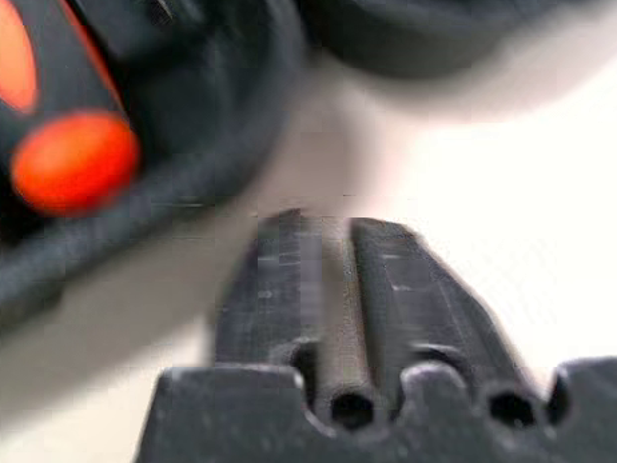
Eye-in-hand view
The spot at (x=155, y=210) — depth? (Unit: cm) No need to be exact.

Roughly 9 centimeters.

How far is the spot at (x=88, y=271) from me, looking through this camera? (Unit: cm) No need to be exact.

I'd say 9 centimeters.

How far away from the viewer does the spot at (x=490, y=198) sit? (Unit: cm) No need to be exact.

12 centimeters or so.

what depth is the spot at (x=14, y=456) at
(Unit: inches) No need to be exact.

The spot at (x=14, y=456) sits about 4 inches away.

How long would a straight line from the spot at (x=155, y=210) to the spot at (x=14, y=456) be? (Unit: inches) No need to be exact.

It comes to 2 inches.

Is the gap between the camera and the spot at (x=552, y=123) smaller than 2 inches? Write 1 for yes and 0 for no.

0

